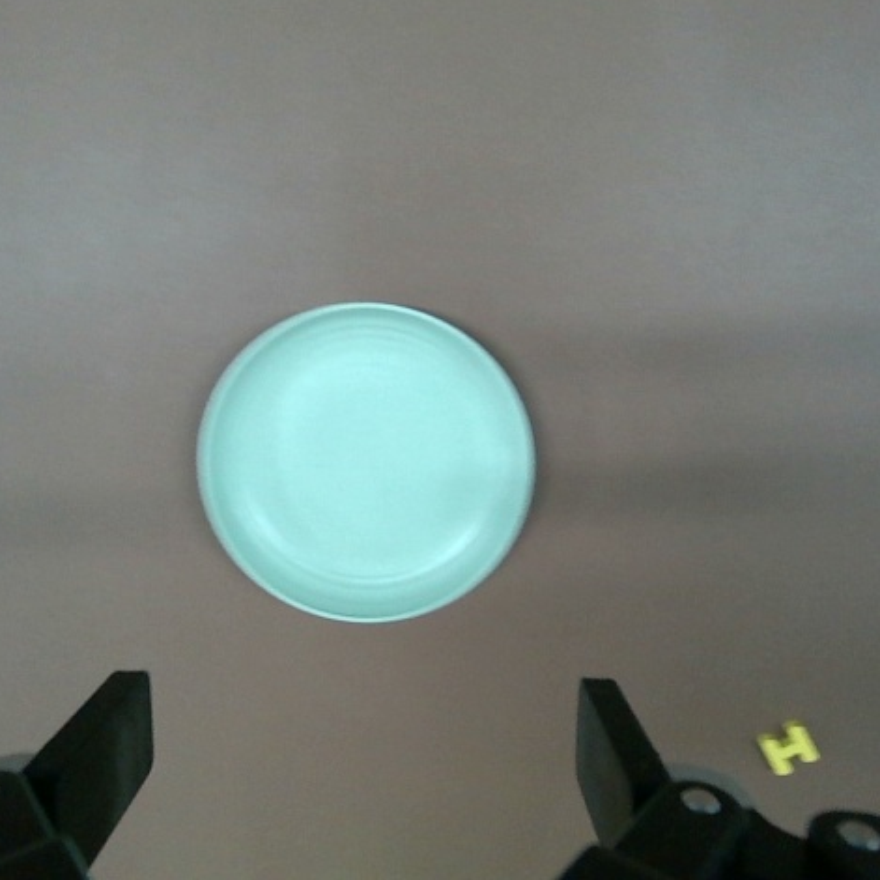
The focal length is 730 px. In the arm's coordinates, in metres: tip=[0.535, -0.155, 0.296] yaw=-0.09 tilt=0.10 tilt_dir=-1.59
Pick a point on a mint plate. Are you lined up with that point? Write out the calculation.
Mint plate: pixel (367, 462)
Where the gripper would land: (391, 450)
Error right in the picture ≈ -0.015 m
Error up in the picture ≈ -0.007 m
Picture right, in the arm's axes = (cos(yaw), sin(yaw)) = (cos(-0.09), sin(-0.09)) = (0.996, -0.090)
Picture up, in the arm's axes = (-sin(yaw), cos(yaw)) = (0.090, 0.996)
Move = error right × picture right + error up × picture up = -0.015 × (0.996, -0.090) + (-0.007) × (0.090, 0.996) = (-0.016, -0.006) m
New position = tip + move = (0.535, -0.155) + (-0.016, -0.006) = (0.519, -0.161) m
Distance to move = √((-0.016)² + (-0.006)²) = 0.017 m
Lined up (within 0.02 m)? 0.017 < 0.02, so yes
